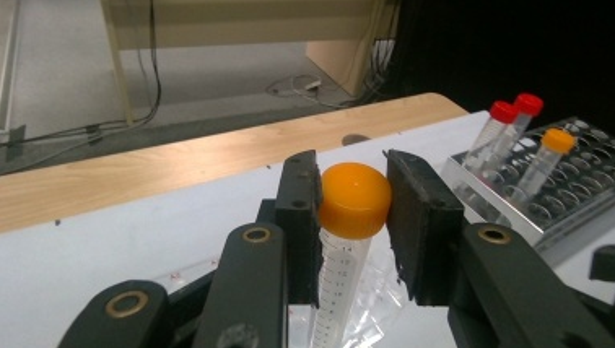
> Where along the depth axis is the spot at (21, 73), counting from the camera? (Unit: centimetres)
173cm
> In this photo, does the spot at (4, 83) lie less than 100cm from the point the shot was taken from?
no
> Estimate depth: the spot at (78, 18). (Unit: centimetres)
236cm
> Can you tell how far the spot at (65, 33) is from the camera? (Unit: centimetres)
216cm
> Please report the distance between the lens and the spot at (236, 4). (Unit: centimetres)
141cm
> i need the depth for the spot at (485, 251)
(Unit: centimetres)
7cm
